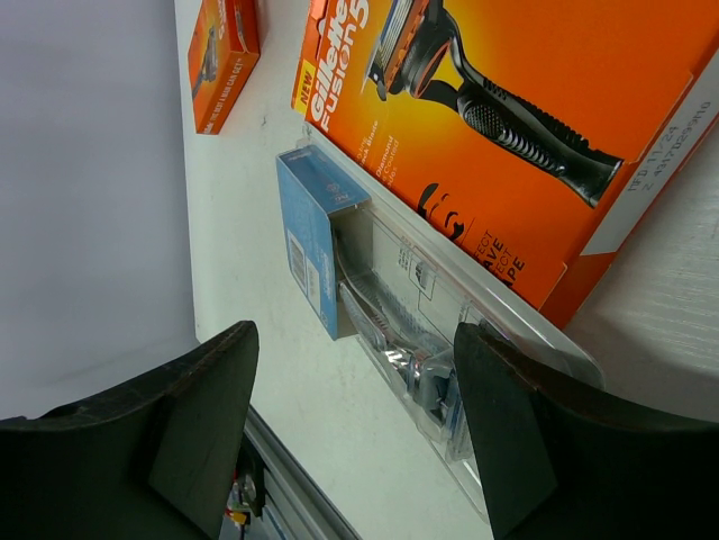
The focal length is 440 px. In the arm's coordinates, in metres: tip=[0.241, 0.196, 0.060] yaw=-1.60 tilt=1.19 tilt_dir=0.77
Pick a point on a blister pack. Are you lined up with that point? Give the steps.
Blister pack: pixel (393, 321)
Spot straight below the gripper: (432, 310)
Offset right in the picture ≈ -0.026 m
Offset up in the picture ≈ -0.011 m
Picture right, in the arm's axes = (cos(yaw), sin(yaw)) = (cos(-1.60), sin(-1.60)) = (-0.029, -1.000)
Picture up, in the arm's axes = (-sin(yaw), cos(yaw)) = (1.000, -0.029)
Move = offset right × picture right + offset up × picture up = -0.026 × (-0.029, -1.000) + (-0.011) × (1.000, -0.029) = (-0.010, 0.026) m
Goal = tip + move = (0.241, 0.196) + (-0.010, 0.026) = (0.231, 0.222) m
Length of the move = √((-0.010)² + 0.026²) = 0.028 m
Lined up (within 0.02 m)? 0.028 ≥ 0.02, so no
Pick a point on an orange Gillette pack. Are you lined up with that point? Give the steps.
Orange Gillette pack: pixel (494, 124)
Spot straight below the gripper: (432, 310)
Offset right in the picture ≈ 0.026 m
Offset up in the picture ≈ 0.065 m
Picture right, in the arm's axes = (cos(yaw), sin(yaw)) = (cos(-1.60), sin(-1.60)) = (-0.029, -1.000)
Picture up, in the arm's axes = (-sin(yaw), cos(yaw)) = (1.000, -0.029)
Move = offset right × picture right + offset up × picture up = 0.026 × (-0.029, -1.000) + 0.065 × (1.000, -0.029) = (0.064, -0.028) m
Goal = tip + move = (0.241, 0.196) + (0.064, -0.028) = (0.305, 0.168) m
Length of the move = √(0.064² + (-0.028)²) = 0.070 m
Lined up (within 0.02 m)? 0.070 ≥ 0.02, so no
